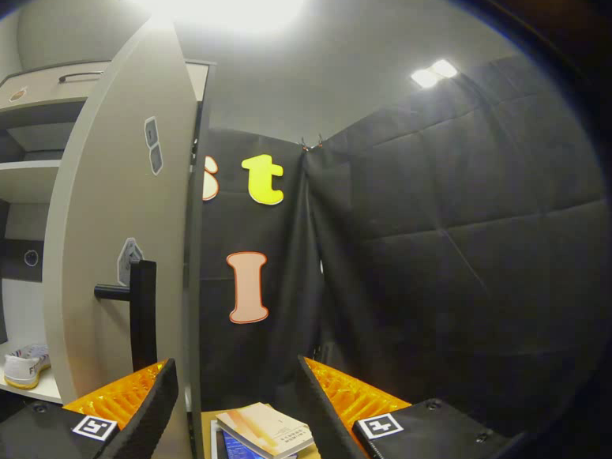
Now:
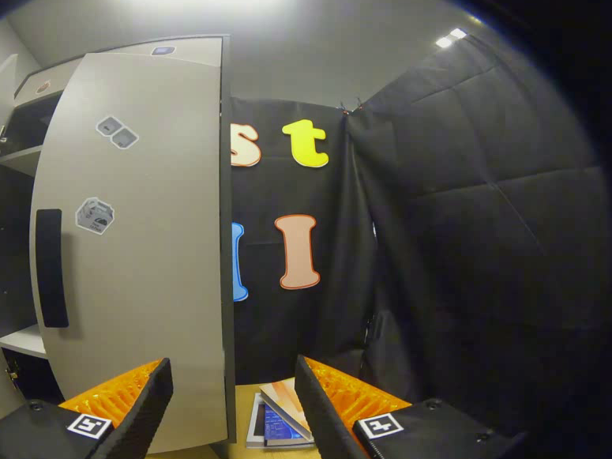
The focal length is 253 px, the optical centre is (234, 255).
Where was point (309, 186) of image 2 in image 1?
[262, 223]
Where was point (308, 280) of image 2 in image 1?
[256, 315]
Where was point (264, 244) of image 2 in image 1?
[215, 280]
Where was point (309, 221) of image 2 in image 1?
[260, 258]
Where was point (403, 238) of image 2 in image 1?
[350, 277]
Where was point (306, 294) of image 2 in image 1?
[255, 328]
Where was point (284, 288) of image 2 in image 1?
[234, 322]
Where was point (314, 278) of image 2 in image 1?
[263, 313]
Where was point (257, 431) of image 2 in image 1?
[221, 456]
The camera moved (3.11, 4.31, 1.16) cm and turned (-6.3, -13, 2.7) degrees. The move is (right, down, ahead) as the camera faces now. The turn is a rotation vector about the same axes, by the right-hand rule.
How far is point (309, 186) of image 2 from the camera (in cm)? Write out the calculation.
In image 1: (262, 223)
Lens distortion: too large to triangulate
Estimated depth ≈ 95.8 cm
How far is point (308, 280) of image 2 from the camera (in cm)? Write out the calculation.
In image 1: (256, 315)
Lens distortion: too large to triangulate
Estimated depth ≈ 95.7 cm
